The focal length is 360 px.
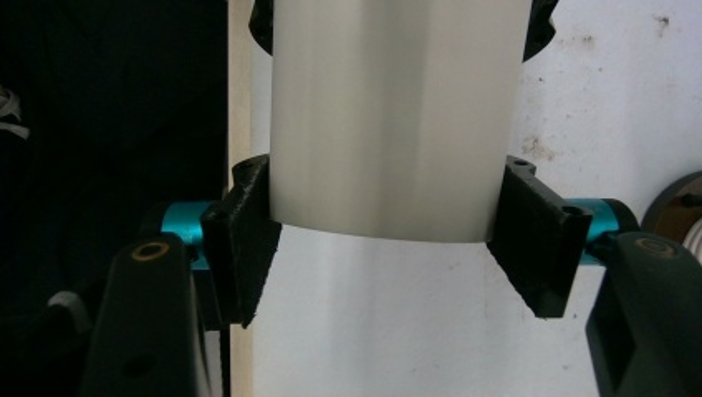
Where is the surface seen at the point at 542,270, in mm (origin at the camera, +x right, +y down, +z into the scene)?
(35, 13, 65)

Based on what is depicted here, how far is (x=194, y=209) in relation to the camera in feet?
0.233

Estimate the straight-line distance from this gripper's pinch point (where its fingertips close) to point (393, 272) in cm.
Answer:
11.5

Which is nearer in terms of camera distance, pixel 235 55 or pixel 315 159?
pixel 315 159

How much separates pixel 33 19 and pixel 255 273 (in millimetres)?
424

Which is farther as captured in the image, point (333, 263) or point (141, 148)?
point (141, 148)

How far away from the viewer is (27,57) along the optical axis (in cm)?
33.7

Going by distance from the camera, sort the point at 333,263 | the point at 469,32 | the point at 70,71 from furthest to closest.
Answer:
1. the point at 70,71
2. the point at 333,263
3. the point at 469,32

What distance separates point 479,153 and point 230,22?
21.1 centimetres

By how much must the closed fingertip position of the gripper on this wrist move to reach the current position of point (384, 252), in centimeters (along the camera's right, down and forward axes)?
(1.2, 2.6, 10.7)

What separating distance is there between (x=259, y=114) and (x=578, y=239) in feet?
0.634

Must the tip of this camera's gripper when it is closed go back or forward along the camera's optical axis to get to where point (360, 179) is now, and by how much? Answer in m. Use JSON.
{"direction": "back", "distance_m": 0.051}

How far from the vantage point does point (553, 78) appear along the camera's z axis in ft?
0.734

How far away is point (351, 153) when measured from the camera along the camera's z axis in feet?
0.201

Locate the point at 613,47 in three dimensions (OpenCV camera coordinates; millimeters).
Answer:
(166, -95, 225)

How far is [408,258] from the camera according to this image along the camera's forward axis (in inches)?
8.64

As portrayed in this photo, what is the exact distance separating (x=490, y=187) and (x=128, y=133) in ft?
1.268

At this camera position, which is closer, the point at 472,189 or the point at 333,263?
the point at 472,189

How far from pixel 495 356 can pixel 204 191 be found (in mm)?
302

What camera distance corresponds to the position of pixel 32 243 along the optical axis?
311 mm

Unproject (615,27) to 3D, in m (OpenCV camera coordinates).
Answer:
(0.167, -0.108, 0.225)

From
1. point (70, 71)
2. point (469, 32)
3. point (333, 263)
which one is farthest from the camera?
point (70, 71)

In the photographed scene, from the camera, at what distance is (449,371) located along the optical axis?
219mm

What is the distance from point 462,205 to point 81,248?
1.179 feet

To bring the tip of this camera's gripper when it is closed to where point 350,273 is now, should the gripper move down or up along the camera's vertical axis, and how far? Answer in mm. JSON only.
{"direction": "down", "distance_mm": 39}

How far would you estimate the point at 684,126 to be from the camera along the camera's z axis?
22.5cm

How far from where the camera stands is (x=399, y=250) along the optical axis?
0.219 m
